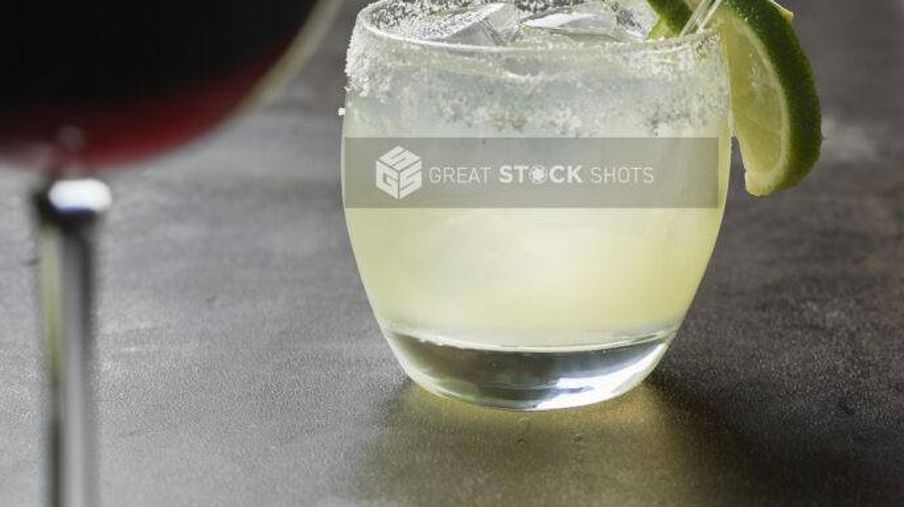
- Which is the far one, the lime slice @ (x=747, y=46) or the spot at pixel (x=107, y=66)? Reply in plain English.
- The lime slice @ (x=747, y=46), I'd say.
- How far is the margarita glass @ (x=533, y=186) from where the picture was taken in centimetres? Reply in plain English.
- That's 53.5cm.
- Estimate the distance between the camera and the ice cube @ (x=598, y=19). I need it in centimetres. Reply in plain English.
- Estimated at 57.4cm.
- For this image, determine the depth of the spot at pixel (x=457, y=168). I need it in centimetres. Reply in plain English.
- It's about 53.7cm away.
- How far from the camera would you say the spot at pixel (x=391, y=258) is in centimetres? Reply in plain English.
- About 54.2cm from the camera.
- For this image, determine the depth of the spot at pixel (x=619, y=477). I need it in centimetres. Reply in plain English.
- Roughly 51.8cm from the viewpoint.
